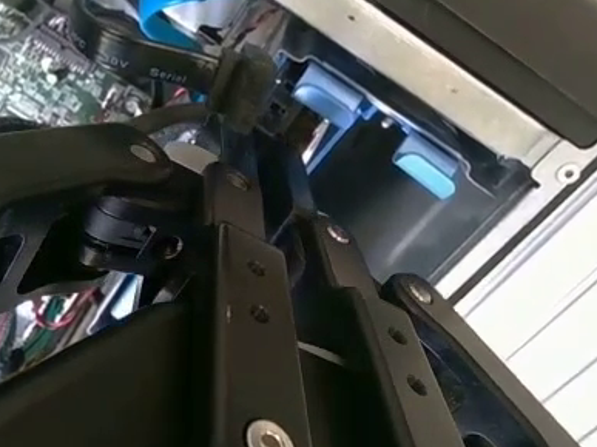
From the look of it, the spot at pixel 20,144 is 0.092 m from the camera.
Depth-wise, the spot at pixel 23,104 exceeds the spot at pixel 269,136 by 0.140 m.
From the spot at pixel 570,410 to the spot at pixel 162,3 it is 0.369 m.
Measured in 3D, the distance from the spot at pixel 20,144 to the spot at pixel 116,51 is 0.023 m.
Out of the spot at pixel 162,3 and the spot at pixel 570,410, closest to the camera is the spot at pixel 162,3.
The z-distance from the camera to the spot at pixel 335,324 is 0.104 m.
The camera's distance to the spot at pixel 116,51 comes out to 0.100 m.
